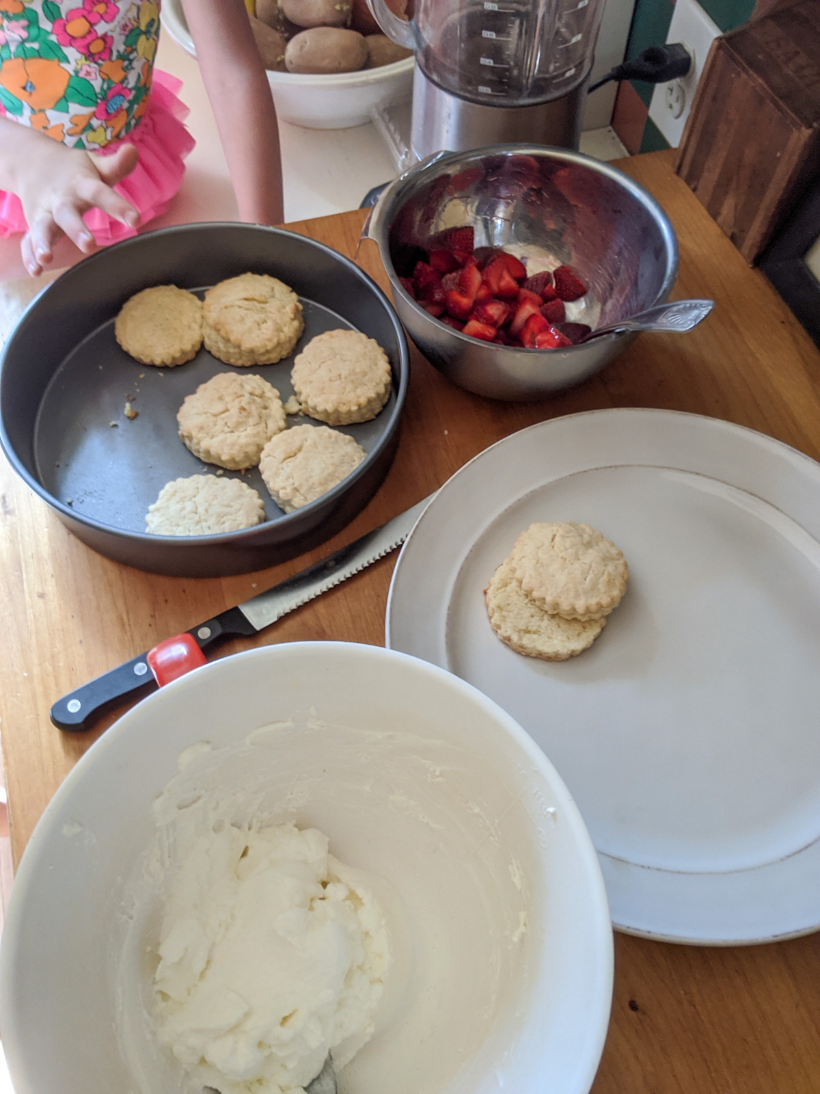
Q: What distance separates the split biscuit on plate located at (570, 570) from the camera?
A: 49.1cm
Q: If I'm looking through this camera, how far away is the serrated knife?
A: 49.5cm
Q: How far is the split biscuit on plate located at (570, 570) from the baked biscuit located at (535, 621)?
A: 3.2cm
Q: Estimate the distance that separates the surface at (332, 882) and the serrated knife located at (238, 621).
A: 14.3cm
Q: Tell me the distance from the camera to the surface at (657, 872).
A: 43.6cm
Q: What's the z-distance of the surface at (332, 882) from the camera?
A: 42.0cm
